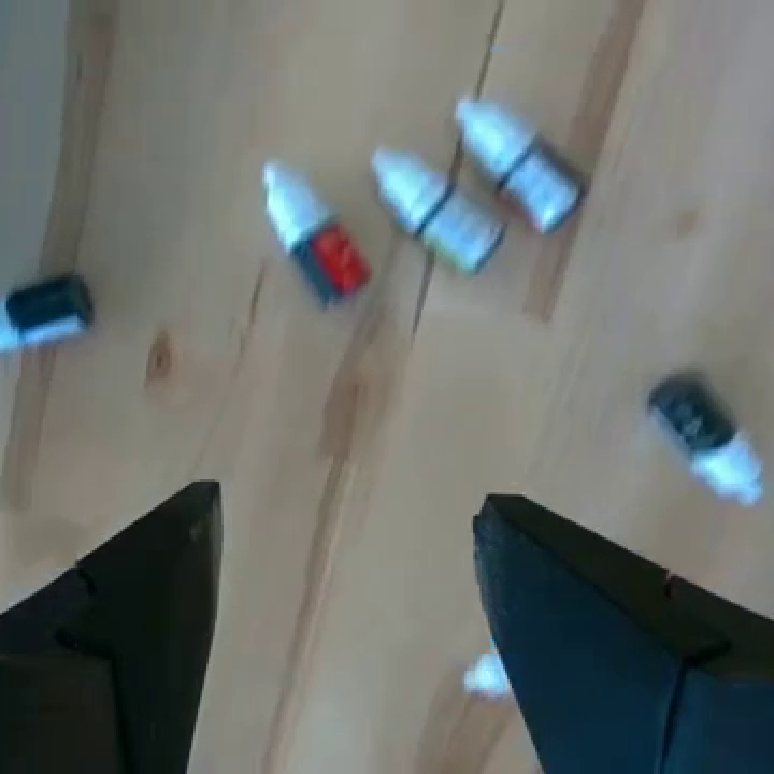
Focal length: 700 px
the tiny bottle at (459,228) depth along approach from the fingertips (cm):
12.4
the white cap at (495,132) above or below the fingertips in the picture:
above
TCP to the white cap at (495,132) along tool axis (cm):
13.2
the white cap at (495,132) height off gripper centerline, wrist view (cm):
up: 5.8
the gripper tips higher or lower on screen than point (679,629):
higher
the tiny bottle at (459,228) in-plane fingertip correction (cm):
right: 4.2, then up: 3.0
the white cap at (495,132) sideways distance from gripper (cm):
right: 5.3
